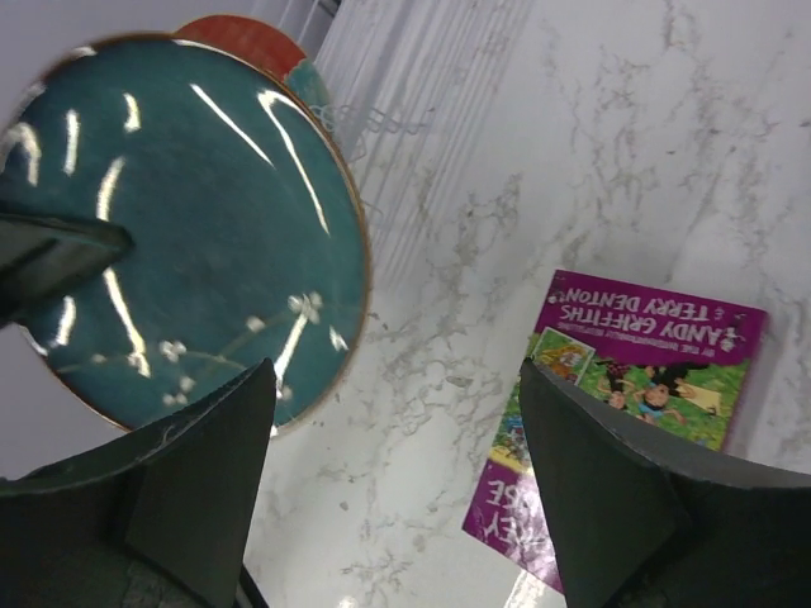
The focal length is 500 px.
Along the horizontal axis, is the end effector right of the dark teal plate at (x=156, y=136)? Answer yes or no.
yes

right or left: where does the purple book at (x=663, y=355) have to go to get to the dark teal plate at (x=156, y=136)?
left

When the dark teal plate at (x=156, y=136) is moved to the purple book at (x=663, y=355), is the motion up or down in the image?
down

